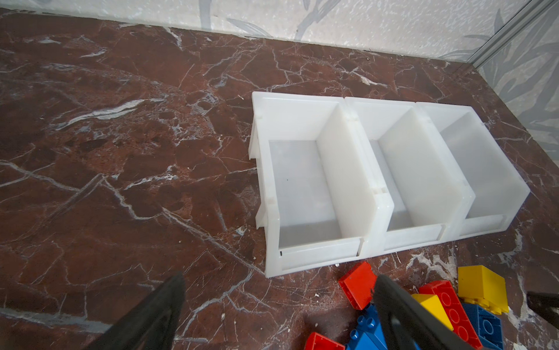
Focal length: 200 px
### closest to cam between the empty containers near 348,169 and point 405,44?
The empty containers near 348,169.

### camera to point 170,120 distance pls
27.6 centimeters.

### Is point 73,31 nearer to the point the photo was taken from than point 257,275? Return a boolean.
False

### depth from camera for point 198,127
28.1 centimeters.

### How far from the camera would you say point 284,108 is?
24.2 centimeters.

